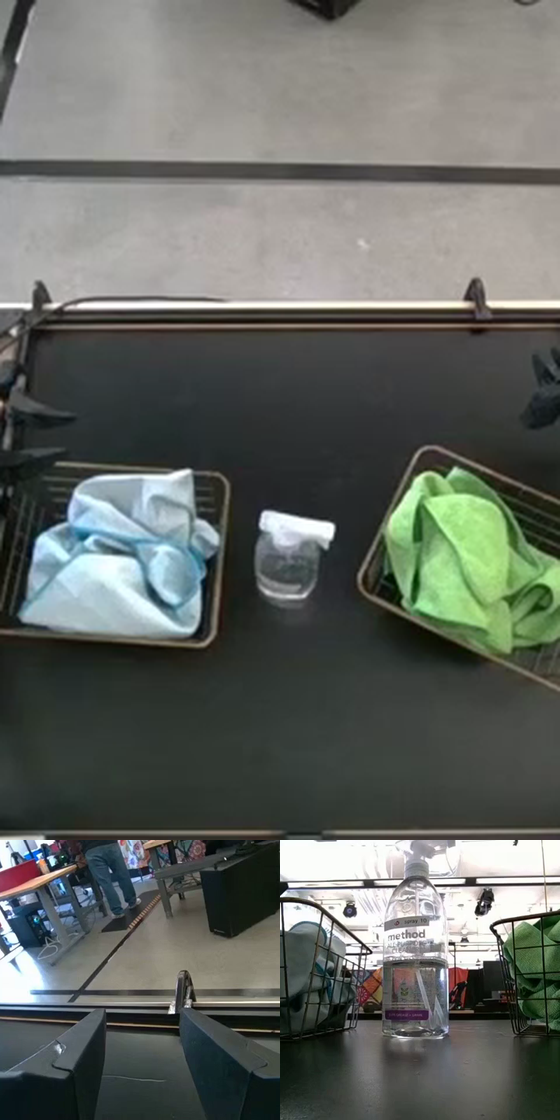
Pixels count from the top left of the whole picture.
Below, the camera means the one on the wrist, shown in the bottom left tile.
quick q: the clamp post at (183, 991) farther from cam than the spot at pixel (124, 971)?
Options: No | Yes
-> No
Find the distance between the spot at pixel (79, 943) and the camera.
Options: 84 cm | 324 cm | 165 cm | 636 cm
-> 324 cm
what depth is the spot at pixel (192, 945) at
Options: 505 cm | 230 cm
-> 230 cm
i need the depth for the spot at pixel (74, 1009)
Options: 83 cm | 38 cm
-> 38 cm
